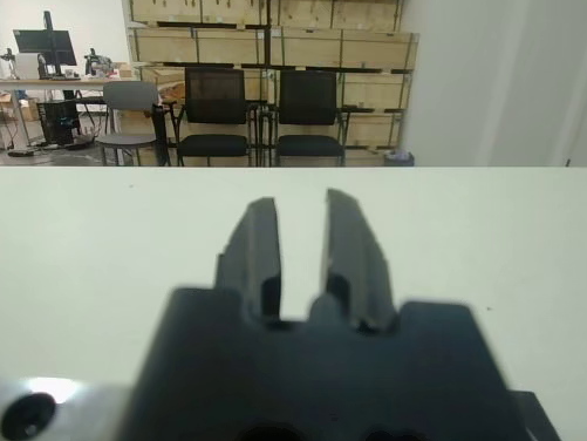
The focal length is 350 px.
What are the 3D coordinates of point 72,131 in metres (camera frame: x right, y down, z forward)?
(-2.368, -0.945, 3.754)

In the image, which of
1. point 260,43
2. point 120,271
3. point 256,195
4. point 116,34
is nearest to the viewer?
point 120,271

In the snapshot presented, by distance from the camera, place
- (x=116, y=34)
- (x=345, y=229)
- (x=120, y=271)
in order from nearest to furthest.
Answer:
(x=345, y=229), (x=120, y=271), (x=116, y=34)

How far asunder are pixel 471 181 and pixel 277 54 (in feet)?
8.576

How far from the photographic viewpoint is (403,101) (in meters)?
2.911

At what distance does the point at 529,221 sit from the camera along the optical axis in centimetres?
43.8

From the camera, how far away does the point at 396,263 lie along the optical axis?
13.31 inches

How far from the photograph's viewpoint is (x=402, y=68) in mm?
2780

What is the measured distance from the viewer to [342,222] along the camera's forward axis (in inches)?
3.73

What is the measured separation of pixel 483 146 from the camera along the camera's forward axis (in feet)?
7.418

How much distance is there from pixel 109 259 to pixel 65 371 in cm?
14.1

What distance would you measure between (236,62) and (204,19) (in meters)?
0.404

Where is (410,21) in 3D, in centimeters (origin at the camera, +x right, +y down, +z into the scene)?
(91.7, -155.5, 274.0)

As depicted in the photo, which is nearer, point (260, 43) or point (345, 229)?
point (345, 229)

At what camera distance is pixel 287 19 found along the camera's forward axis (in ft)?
9.354

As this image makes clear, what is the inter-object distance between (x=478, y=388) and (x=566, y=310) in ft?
0.984

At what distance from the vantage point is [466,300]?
283 millimetres

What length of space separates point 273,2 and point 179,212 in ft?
9.607

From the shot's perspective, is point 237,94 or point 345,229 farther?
point 237,94

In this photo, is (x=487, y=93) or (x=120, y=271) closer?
(x=120, y=271)

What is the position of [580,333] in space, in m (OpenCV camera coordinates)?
(0.211, 0.083, 0.246)

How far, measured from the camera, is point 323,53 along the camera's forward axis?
2826 millimetres

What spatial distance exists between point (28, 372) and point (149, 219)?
23.2 centimetres
